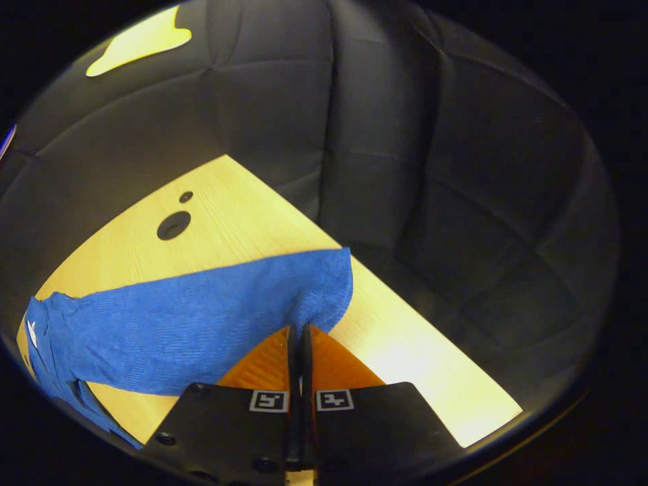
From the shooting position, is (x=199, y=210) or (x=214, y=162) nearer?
(x=199, y=210)

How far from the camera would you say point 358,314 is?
0.165m

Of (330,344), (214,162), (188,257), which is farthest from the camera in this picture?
(214,162)

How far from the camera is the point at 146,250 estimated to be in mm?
201

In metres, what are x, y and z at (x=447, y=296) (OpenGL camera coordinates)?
(0.410, -0.192, -0.608)

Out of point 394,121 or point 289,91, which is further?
point 394,121

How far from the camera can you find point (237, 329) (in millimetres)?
148

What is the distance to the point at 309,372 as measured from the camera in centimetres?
8.4

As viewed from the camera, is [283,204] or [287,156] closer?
[283,204]

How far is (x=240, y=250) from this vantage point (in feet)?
0.645

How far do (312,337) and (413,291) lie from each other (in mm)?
630

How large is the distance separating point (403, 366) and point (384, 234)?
0.562m

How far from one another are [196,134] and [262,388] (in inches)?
16.16

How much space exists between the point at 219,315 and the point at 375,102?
51.1 cm

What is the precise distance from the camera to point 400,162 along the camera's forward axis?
0.465 metres

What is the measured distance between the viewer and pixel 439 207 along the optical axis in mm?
483

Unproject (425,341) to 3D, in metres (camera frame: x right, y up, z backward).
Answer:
(0.086, -0.090, -0.146)

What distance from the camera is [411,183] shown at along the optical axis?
49.6 cm

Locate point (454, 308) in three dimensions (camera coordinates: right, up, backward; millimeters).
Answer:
(449, -243, -604)

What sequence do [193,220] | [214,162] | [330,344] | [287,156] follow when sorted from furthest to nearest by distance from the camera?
[287,156] → [214,162] → [193,220] → [330,344]

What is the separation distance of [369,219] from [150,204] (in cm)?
56.3

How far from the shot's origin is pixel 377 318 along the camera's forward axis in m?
0.163

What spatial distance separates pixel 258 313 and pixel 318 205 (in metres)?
0.598
